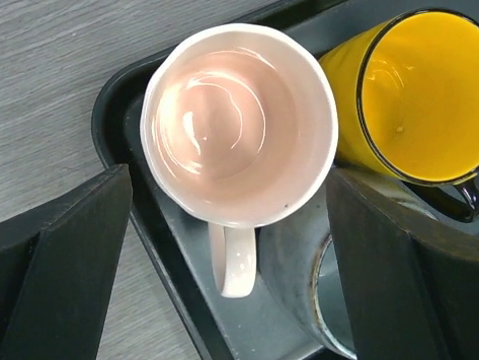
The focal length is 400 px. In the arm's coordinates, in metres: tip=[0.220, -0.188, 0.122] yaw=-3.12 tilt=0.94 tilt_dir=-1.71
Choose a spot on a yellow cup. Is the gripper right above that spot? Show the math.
Yellow cup: pixel (420, 82)
Where the gripper would land: (194, 162)
Error right in the picture ≈ 0.144 m
Error up in the picture ≈ 0.053 m
Picture right, in the arm's axes = (cos(yaw), sin(yaw)) = (cos(-3.12), sin(-3.12)) = (-1.000, -0.022)
Picture up, in the arm's axes = (-sin(yaw), cos(yaw)) = (0.022, -1.000)
Move = error right * picture right + error up * picture up = 0.144 * (-1.000, -0.022) + 0.053 * (0.022, -1.000) = (-0.143, -0.056) m
Goal = tip + move = (0.220, -0.188) + (-0.143, -0.056) = (0.077, -0.244) m
Distance to move = sqrt((-0.143)^2 + (-0.056)^2) = 0.154 m
Lined up (within 0.02 m)? 0.154 >= 0.02, so no
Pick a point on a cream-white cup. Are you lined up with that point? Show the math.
Cream-white cup: pixel (236, 77)
Where the gripper would land: (194, 162)
Error right in the picture ≈ 0.023 m
Error up in the picture ≈ 0.052 m
Picture right, in the arm's axes = (cos(yaw), sin(yaw)) = (cos(-3.12), sin(-3.12)) = (-1.000, -0.022)
Picture up, in the arm's axes = (-sin(yaw), cos(yaw)) = (0.022, -1.000)
Move = error right * picture right + error up * picture up = 0.023 * (-1.000, -0.022) + 0.052 * (0.022, -1.000) = (-0.022, -0.053) m
Goal = tip + move = (0.220, -0.188) + (-0.022, -0.053) = (0.198, -0.241) m
Distance to move = sqrt((-0.022)^2 + (-0.053)^2) = 0.057 m
Lined up (within 0.02 m)? 0.057 >= 0.02, so no
